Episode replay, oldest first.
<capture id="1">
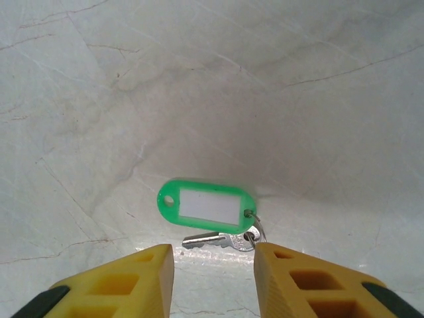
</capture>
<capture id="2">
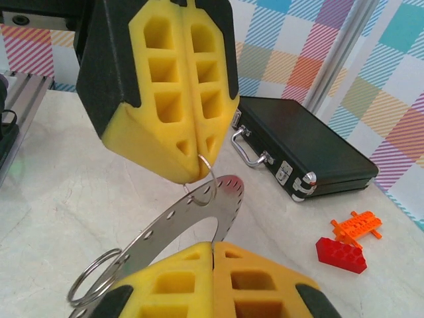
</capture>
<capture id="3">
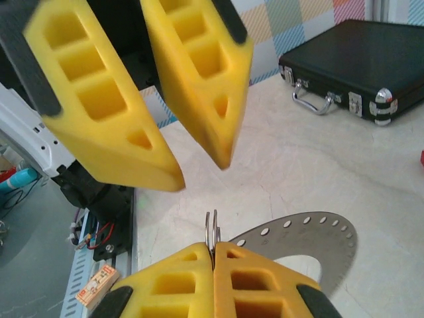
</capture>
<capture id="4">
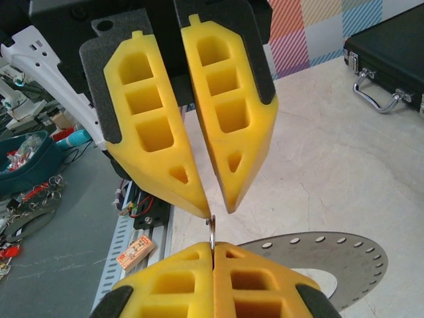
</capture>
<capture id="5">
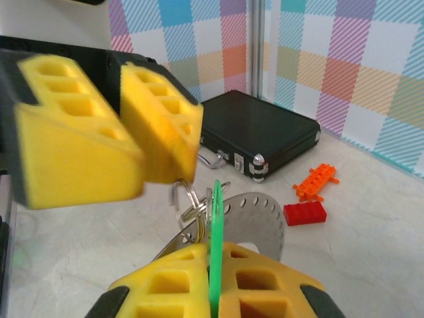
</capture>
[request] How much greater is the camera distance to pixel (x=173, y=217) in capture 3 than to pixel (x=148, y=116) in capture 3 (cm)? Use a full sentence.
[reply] How much farther pixel (x=173, y=217) in capture 3 is than pixel (x=148, y=116) in capture 3 from the camera: 37.4 cm.
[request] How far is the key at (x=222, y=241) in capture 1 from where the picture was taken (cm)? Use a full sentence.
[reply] Looking through the camera, the key at (x=222, y=241) in capture 1 is about 12.8 cm away.
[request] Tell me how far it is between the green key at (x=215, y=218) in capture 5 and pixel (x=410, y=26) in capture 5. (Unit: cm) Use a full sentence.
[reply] The actual distance between the green key at (x=215, y=218) in capture 5 and pixel (x=410, y=26) in capture 5 is close to 59.2 cm.
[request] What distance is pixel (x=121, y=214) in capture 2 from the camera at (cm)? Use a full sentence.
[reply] The camera sees pixel (x=121, y=214) in capture 2 at a depth of 35.2 cm.
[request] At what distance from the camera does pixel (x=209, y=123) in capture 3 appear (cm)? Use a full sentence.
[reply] Judging by eye, pixel (x=209, y=123) in capture 3 is 7.8 cm from the camera.
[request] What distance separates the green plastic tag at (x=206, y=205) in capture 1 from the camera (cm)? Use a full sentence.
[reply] The distance between the lens and the green plastic tag at (x=206, y=205) in capture 1 is 12.7 cm.
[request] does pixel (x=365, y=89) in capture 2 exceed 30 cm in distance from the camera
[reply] yes
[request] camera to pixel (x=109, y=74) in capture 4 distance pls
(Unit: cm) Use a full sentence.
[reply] The distance from the camera to pixel (x=109, y=74) in capture 4 is 8.8 cm.
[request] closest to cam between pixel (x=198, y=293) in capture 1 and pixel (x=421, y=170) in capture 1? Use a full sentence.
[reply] Out of pixel (x=198, y=293) in capture 1 and pixel (x=421, y=170) in capture 1, closest to the camera is pixel (x=421, y=170) in capture 1.
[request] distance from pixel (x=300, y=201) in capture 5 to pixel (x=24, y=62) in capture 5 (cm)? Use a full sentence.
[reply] The distance separating pixel (x=300, y=201) in capture 5 and pixel (x=24, y=62) in capture 5 is roughly 46.5 cm.
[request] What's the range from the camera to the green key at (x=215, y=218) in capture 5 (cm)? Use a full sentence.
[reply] In camera coordinates, the green key at (x=215, y=218) in capture 5 has a depth of 6.4 cm.
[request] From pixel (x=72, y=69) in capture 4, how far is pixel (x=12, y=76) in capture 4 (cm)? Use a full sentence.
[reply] The distance separating pixel (x=72, y=69) in capture 4 and pixel (x=12, y=76) in capture 4 is roughly 134.9 cm.
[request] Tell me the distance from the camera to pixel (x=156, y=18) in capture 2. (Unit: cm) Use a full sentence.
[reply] Pixel (x=156, y=18) in capture 2 appears at a camera distance of 8.4 cm.
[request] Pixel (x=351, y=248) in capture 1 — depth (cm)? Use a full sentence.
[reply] The depth of pixel (x=351, y=248) in capture 1 is 11.4 cm.
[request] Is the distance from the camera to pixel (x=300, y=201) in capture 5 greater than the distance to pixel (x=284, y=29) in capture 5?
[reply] no
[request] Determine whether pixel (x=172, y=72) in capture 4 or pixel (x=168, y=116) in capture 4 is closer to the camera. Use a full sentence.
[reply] Comparing pixel (x=172, y=72) in capture 4 with pixel (x=168, y=116) in capture 4, the nearer to the camera is pixel (x=168, y=116) in capture 4.
